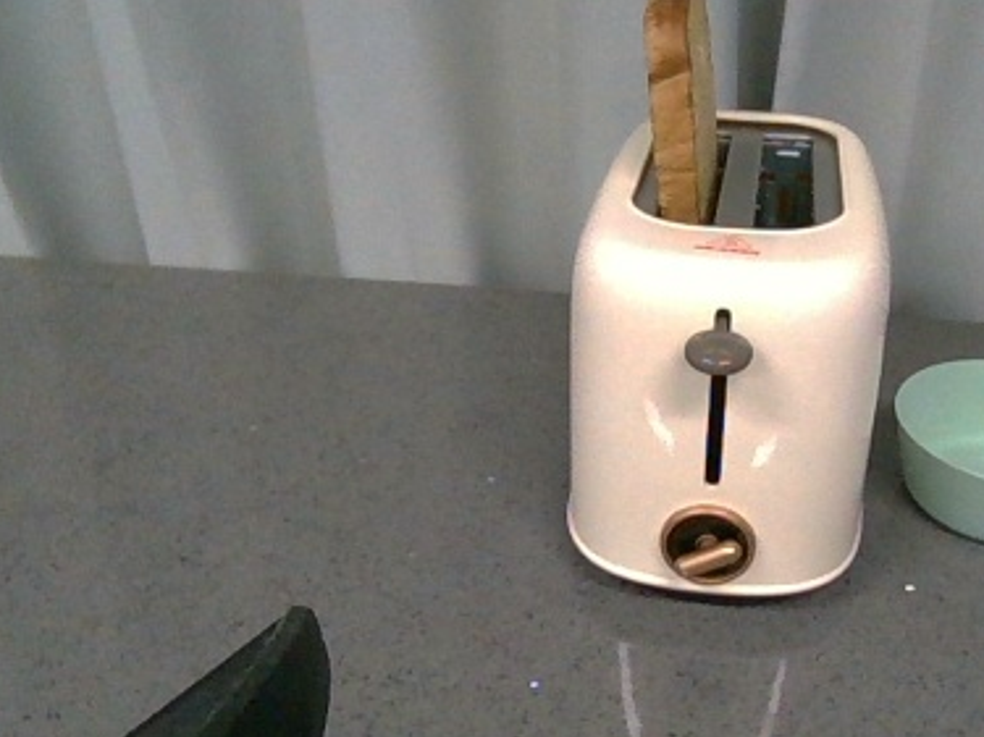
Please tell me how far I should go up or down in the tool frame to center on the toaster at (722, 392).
down by 11.2 centimetres

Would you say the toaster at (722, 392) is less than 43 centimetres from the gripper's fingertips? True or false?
true

